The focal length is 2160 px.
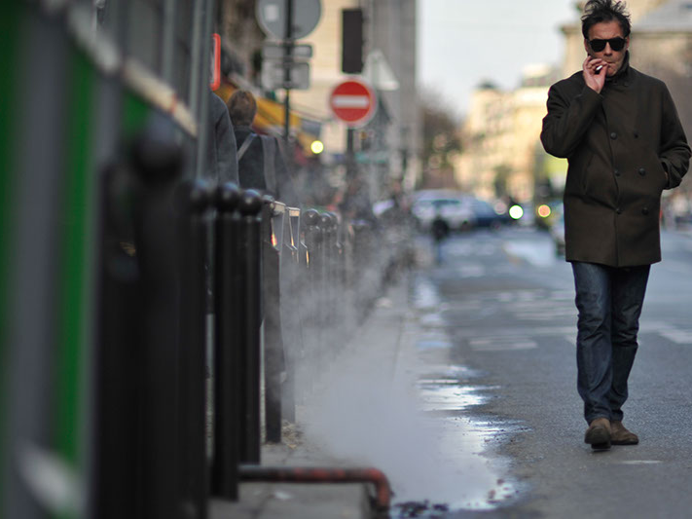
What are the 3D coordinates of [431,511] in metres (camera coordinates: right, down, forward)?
(0.28, 0.82, 7.05)

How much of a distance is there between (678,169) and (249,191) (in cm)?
280

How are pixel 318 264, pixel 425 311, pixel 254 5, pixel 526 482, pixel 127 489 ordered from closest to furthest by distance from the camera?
pixel 127 489
pixel 526 482
pixel 318 264
pixel 425 311
pixel 254 5

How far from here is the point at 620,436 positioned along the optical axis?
9.05m

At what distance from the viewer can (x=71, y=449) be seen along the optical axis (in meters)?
3.92

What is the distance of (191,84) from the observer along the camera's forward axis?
6.30 m

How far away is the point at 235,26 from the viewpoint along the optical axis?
42038 millimetres

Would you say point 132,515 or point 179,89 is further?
point 179,89

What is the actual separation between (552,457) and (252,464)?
7.11 ft

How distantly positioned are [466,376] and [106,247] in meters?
9.65

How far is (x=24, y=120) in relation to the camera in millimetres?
3596

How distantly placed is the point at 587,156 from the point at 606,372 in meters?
0.91

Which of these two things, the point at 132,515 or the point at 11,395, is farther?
the point at 132,515

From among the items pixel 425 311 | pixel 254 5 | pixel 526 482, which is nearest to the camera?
pixel 526 482

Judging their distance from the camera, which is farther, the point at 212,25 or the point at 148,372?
the point at 212,25

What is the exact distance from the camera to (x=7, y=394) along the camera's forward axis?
361 centimetres

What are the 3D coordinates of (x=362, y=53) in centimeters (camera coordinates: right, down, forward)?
(19, -236, 2465)

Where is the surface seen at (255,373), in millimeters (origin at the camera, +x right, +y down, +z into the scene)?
(-284, 357, 6760)

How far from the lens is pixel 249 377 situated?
6.60 metres

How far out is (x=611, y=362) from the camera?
9.05 metres

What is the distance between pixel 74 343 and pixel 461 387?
8806 millimetres

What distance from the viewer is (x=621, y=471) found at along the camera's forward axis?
814cm

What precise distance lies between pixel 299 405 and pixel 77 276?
656cm
